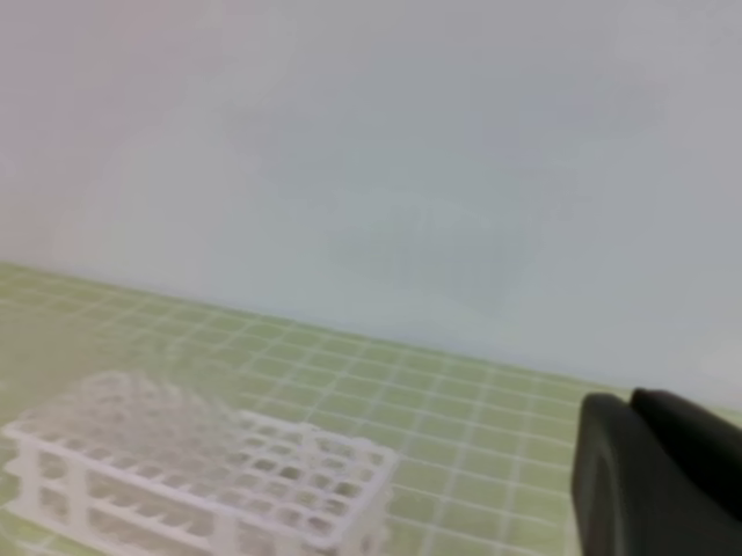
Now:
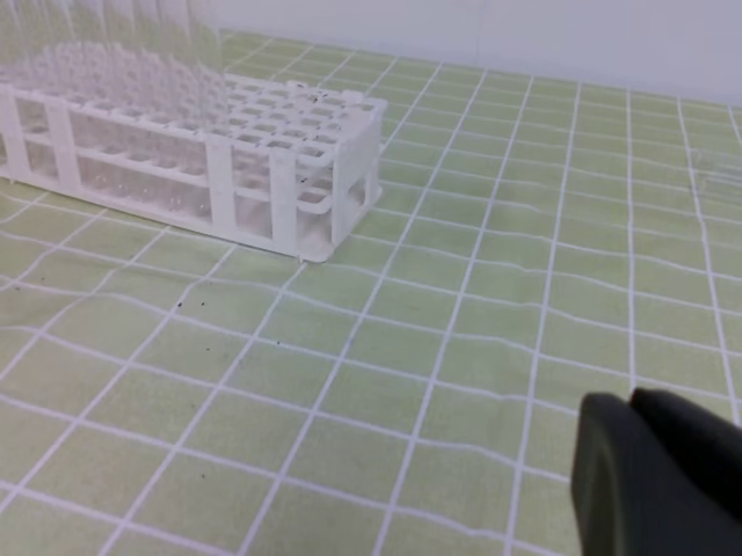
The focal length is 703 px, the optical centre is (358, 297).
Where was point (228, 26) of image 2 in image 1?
[247, 309]
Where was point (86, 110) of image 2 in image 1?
[105, 470]
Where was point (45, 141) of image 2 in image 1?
[61, 490]
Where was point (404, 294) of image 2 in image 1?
out of view
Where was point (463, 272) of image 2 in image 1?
out of view
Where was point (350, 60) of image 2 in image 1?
[359, 352]
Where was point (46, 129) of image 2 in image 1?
[63, 477]
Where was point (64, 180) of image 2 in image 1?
[72, 526]
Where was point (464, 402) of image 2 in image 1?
out of view
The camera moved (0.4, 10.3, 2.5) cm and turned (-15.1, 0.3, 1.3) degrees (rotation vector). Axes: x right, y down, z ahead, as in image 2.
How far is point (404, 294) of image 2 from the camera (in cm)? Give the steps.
In image 1: out of view, so can't triangulate
Estimated depth ≈ 39.7 cm
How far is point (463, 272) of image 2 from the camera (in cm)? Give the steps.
In image 1: out of view, so can't triangulate
Estimated depth ≈ 41.8 cm
